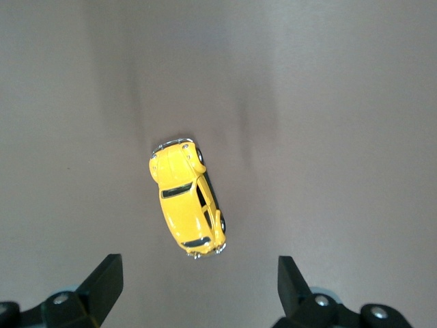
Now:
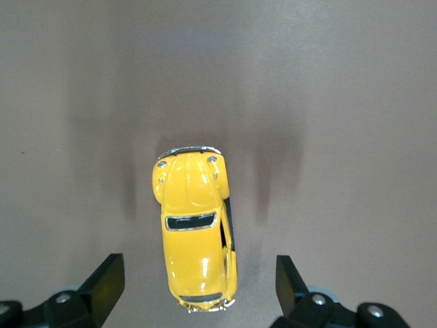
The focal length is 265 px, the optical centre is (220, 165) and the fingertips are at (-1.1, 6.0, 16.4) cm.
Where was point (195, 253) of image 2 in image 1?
[182, 211]
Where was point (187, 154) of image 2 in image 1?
[169, 146]
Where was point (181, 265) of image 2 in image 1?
[176, 220]
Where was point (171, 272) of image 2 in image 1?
[170, 225]
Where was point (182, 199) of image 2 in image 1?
[170, 177]
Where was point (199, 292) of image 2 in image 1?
[192, 238]
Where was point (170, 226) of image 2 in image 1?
[164, 196]
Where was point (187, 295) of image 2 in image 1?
[185, 241]
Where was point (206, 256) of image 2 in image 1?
[190, 212]
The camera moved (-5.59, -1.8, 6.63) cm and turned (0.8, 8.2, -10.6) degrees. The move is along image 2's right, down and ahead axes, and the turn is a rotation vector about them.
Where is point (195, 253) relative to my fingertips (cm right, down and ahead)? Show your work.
In image 1: (182, 211)
Lens distortion: small
With the camera's turn undone = (182, 211) rotated by (-0.8, -8.2, 10.6) degrees = (134, 205)
Disparity in x = 134 − 195 = -61 px
Pixels from centre = 134 − 220 = -86 px
Depth = (focal length × move right − pixels from centre × move ahead) ÷ disparity = (265 × (-5.59) − (-86) × 6.63) ÷ (-61) = (-1481.35 − (-570.18)) ÷ (-61) = -911.17 ÷ (-61) = 14.9 cm
Right of the camera = (x − centre x) × depth ÷ focal length = (195 − 220) × 14.9 ÷ 265 = -1.4 cm
Down from the camera = (y − centre y) × depth ÷ focal length = (253 − 165) × 14.9 ÷ 265 = 4.9 cm
From the fingertips = (right, down, depth) − fingertips = (-1.4, 4.9, 14.9) − (-1.1, 6.0, 16.4) = (-0.3, -1.1, -1.5) cm
Would the fingertips close on that exact spot? maybe
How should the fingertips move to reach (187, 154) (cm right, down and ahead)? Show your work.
In image 1: (169, 146)
Lens distortion: small
With the camera's turn undone = (169, 146) rotated by (-0.8, -8.2, 10.6) degrees = (133, 136)
Disparity in x = 133 − 187 = -54 px
Pixels from centre = 133 − 220 = -87 px
Depth = (focal length × move right − pixels from centre × move ahead) ÷ disparity = (265 × (-5.59) − (-87) × 6.63) ÷ (-54) = (-1481.35 − (-576.81)) ÷ (-54) = -904.54 ÷ (-54) = 16.8 cm
Right of the camera = (x − centre x) × depth ÷ focal length = (187 − 220) × 16.8 ÷ 265 = -2.1 cm
Down from the camera = (y − centre y) × depth ÷ focal length = (154 − 165) × 16.8 ÷ 265 = -0.7 cm
From the fingertips = (right, down, depth) − fingertips = (-2.1, -0.7, 16.8) − (-1.1, 6.0, 16.4) = (-1.0, -6.7, 0.4) cm
Would the fingertips close on that exact spot? no
